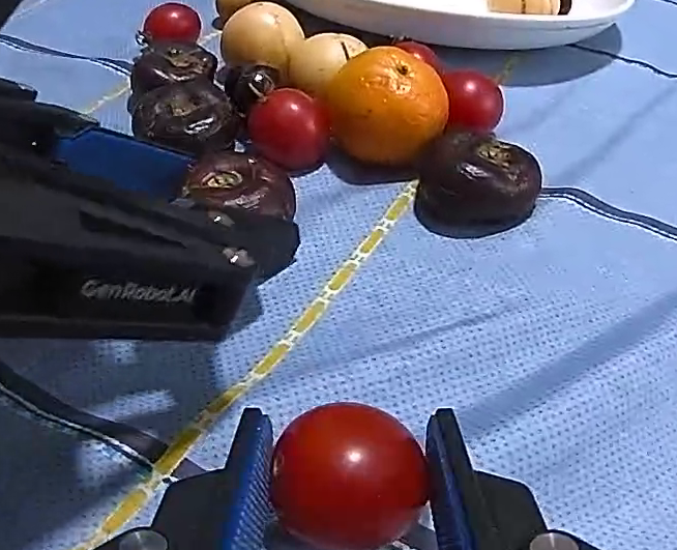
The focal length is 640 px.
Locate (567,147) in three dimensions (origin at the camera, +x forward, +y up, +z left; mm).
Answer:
(265, 56, -101)

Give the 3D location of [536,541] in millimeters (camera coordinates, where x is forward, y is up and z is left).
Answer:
(74, -34, -25)

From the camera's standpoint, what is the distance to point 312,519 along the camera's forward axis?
10.9 cm

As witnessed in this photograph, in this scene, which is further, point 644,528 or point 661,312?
point 661,312

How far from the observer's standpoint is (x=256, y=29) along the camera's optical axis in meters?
0.275

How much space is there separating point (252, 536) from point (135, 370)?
0.306 ft

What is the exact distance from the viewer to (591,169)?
10.00 inches

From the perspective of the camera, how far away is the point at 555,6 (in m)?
0.310

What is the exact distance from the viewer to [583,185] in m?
0.245

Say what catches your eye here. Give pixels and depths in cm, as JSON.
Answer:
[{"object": "red cherry tomato", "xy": [350, 475], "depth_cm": 10.8}]

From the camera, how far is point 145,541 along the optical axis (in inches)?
2.92

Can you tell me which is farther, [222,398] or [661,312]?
[661,312]

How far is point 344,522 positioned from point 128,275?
5.8 cm

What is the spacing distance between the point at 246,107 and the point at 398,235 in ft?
0.271

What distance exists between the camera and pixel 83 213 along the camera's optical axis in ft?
0.363

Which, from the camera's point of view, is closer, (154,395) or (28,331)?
(28,331)

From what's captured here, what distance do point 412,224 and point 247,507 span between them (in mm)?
150

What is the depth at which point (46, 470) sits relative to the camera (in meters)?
0.144
